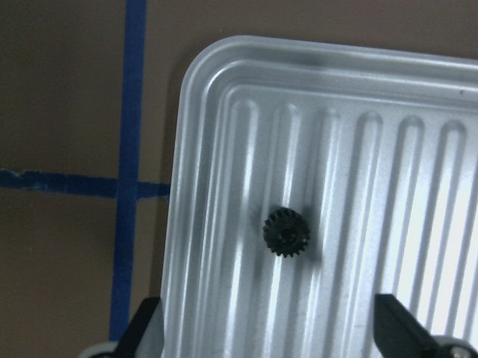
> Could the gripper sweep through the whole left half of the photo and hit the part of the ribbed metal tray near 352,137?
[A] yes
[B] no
B
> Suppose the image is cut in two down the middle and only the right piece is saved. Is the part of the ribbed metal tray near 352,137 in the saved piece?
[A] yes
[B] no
A
